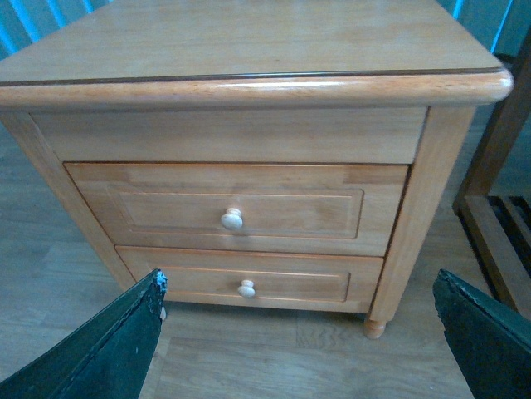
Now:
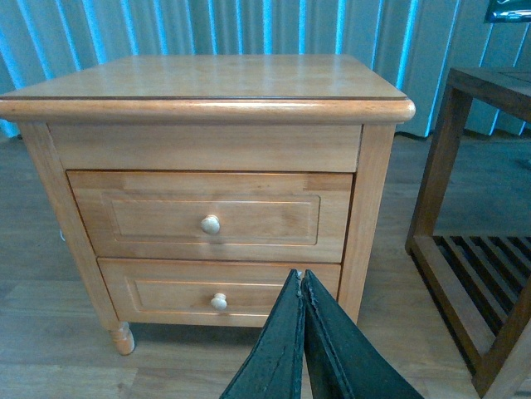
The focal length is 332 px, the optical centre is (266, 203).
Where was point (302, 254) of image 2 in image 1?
[339, 247]
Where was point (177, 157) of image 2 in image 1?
[186, 148]
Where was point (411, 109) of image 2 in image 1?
[506, 85]
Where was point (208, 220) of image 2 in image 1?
[229, 217]
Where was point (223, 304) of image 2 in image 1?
[251, 292]
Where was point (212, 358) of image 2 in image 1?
[243, 330]
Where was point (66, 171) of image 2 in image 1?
[64, 163]
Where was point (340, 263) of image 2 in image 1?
[383, 257]
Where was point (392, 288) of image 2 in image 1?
[436, 256]
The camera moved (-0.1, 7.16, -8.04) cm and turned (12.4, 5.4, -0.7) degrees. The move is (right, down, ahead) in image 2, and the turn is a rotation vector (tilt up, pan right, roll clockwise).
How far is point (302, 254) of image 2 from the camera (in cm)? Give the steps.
In image 1: (339, 247)
Lens distortion: small
Corrected for the turn = (339, 247) rotated by (-12.4, -5.4, 0.7) degrees = (309, 323)
Disparity in y = 323 - 254 = 69 px
Pixels from centre = 323 - 203 = 120 px
Depth = (focal length * move down - pixels from centre * move ahead) / disparity = (332 * 7.16 - 120 * (-8.04)) / 69 = (2377.12 - (-964.8)) / 69 = 3341.92 / 69 = 48.4 cm
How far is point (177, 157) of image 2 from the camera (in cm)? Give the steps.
In image 1: (186, 148)
Lens distortion: small
Corrected for the turn = (186, 148) rotated by (-12.4, -5.4, 0.7) degrees = (153, 219)
Disparity in y = 219 - 157 = 62 px
Pixels from centre = 219 - 203 = 16 px
Depth = (focal length * move down - pixels from centre * move ahead) / disparity = (332 * 7.16 - 16 * (-8.04)) / 62 = (2377.12 - (-128.64)) / 62 = 2505.76 / 62 = 40.4 cm
